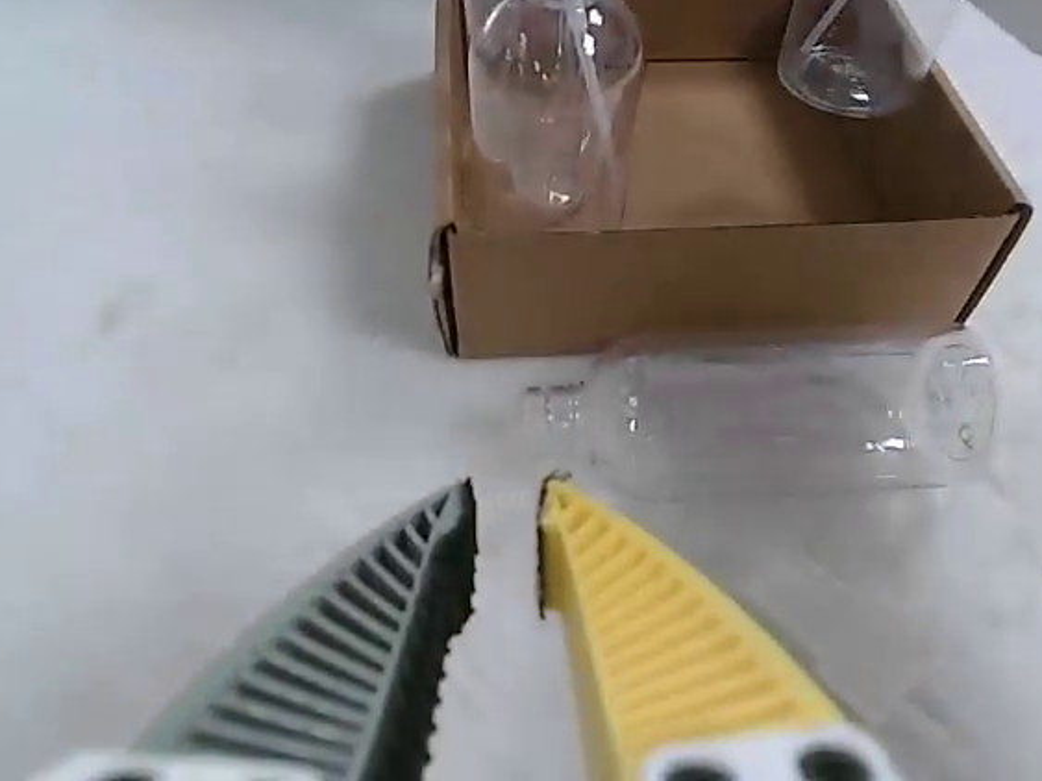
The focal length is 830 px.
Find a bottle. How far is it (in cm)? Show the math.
Pixel: (700, 419)
Endpoints: (526, 427), (994, 408)
Span in the image = sqrt((994 - 526)^2 + (427 - 408)^2) = 468 px
True span ≈ 12.6 cm
Depth = focal length * true span / span in the image = 830 * 12.6 / 468 = 22.3 cm
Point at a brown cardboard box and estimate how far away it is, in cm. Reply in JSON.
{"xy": [876, 254], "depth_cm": 21.6}
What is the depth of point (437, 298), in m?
0.219
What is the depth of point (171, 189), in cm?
27.6
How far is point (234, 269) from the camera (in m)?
0.254
